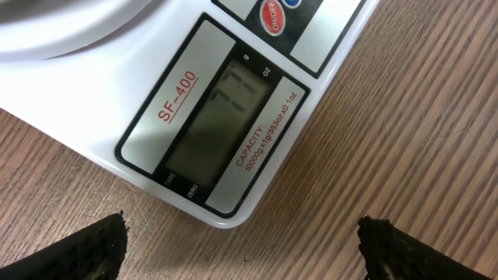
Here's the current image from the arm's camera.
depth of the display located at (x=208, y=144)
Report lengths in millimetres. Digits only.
105
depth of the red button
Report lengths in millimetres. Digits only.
106
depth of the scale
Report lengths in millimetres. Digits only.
101
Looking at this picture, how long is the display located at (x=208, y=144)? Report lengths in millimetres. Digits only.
52
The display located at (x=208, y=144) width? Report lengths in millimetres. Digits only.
22
